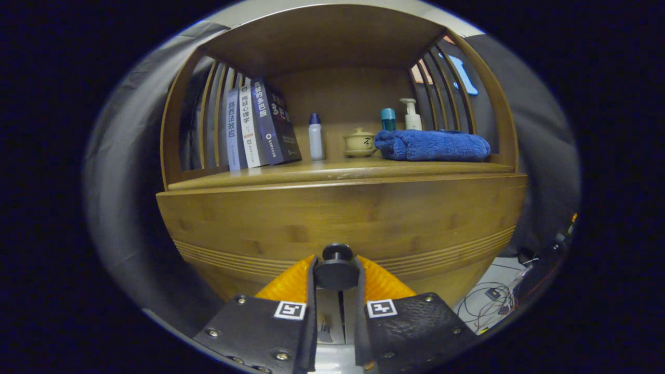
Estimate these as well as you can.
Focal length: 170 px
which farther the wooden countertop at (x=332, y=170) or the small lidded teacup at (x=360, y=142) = small lidded teacup
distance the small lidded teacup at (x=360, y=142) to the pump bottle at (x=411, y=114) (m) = 0.182
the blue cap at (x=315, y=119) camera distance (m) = 0.392
